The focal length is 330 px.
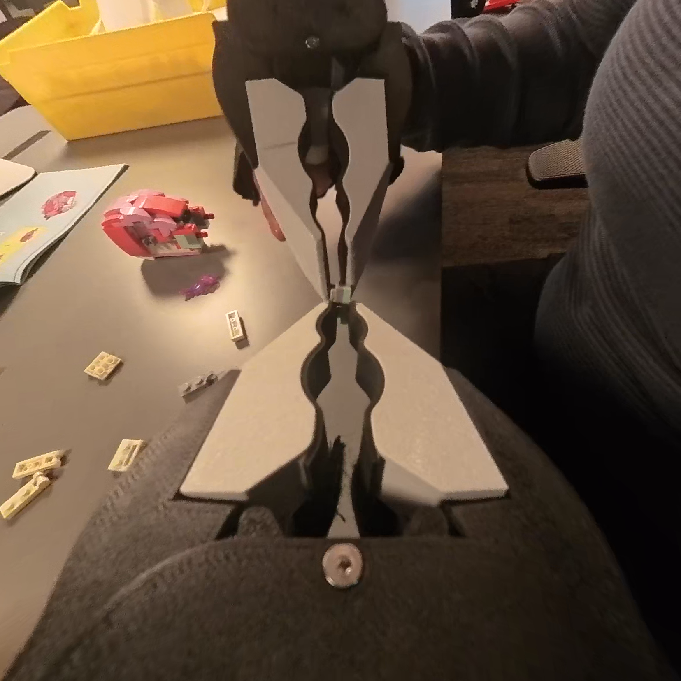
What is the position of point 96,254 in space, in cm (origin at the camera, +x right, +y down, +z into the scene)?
(-21.6, -7.6, 29.8)

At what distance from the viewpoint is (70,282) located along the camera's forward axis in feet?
0.918

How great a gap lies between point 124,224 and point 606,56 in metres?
0.314

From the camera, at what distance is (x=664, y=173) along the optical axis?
13.4 centimetres

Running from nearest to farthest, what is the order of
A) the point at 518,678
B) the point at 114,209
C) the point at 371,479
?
the point at 518,678 < the point at 371,479 < the point at 114,209

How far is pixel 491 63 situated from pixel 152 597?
0.342 meters

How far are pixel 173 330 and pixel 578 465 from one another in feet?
0.949

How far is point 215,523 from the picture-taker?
0.196ft

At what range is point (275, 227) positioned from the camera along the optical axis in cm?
23.0

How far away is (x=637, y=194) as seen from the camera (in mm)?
150

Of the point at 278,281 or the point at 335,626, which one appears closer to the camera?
the point at 335,626

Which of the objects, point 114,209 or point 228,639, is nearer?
point 228,639

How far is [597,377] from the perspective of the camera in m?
0.198

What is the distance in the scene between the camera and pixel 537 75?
25.3 centimetres

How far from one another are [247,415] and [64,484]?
16.6 cm

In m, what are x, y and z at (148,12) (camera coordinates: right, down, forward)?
(-0.255, -0.437, 0.445)

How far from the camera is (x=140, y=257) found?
0.907ft

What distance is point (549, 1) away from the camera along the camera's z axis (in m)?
0.252

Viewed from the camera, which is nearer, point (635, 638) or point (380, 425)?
point (635, 638)

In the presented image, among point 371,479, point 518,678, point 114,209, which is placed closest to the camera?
point 518,678

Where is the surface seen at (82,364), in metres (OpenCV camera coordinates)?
(-0.172, 0.016, 0.225)

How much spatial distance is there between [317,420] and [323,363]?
2.7 centimetres

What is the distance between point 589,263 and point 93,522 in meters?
0.265
